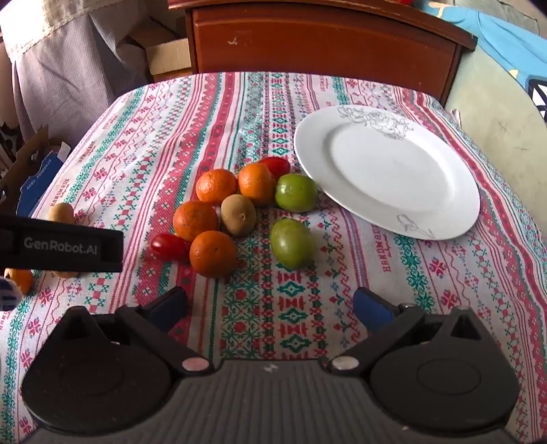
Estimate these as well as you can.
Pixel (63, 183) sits twenty-two centimetres from the camera.
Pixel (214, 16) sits twenty-seven centimetres from the camera.
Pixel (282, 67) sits thirty-four centimetres from the camera.
